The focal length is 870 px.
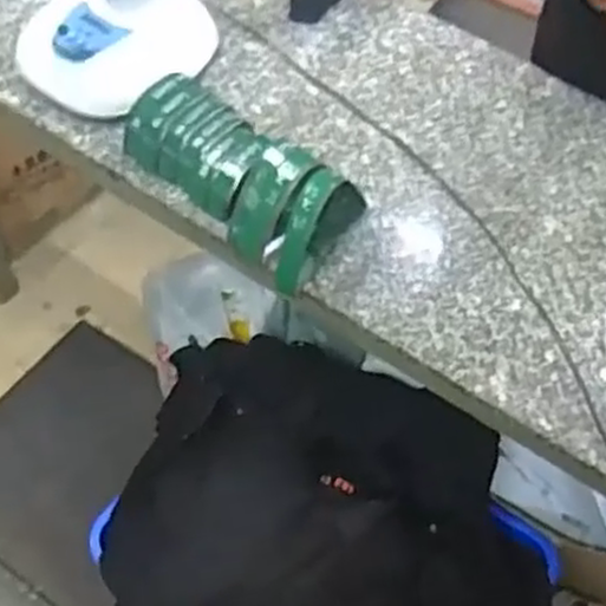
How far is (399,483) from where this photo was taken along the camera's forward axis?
1.207m

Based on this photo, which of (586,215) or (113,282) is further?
(113,282)

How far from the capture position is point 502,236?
1.190 meters

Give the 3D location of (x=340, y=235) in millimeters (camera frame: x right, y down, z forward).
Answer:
(50, -87, 1179)

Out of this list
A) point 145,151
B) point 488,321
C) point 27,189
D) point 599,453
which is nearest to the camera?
point 599,453

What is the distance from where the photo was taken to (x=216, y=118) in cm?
120.1

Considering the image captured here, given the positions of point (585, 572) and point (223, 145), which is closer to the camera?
point (223, 145)

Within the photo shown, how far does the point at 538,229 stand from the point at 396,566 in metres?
0.491

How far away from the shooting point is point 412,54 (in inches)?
54.98

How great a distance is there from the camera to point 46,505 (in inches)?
65.59

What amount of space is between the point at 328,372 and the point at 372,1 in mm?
621

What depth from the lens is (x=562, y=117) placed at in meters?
1.340

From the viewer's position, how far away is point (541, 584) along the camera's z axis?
49.87 inches

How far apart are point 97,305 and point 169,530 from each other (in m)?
0.955

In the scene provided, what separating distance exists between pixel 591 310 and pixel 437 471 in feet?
1.021

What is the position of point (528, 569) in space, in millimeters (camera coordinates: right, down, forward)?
(338, 401, 1276)

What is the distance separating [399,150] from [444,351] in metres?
0.336

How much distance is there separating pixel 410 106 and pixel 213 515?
66.2cm

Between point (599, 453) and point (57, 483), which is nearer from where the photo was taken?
point (599, 453)

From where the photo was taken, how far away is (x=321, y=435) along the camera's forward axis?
1.231m

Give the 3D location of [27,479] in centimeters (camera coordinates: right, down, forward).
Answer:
(-54.0, 34.7, 168.7)

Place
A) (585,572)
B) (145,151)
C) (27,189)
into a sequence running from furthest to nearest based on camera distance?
(27,189) → (585,572) → (145,151)

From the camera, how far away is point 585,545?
59.62 inches
